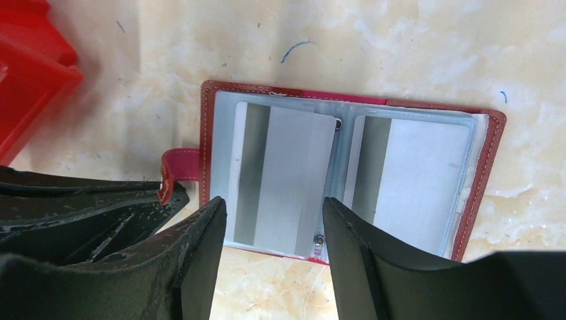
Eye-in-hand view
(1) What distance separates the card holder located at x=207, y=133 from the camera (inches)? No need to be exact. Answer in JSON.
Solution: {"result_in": 7}
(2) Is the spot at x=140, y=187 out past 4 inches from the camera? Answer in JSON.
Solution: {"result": true}
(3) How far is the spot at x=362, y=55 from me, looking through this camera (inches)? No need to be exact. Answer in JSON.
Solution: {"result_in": 6}
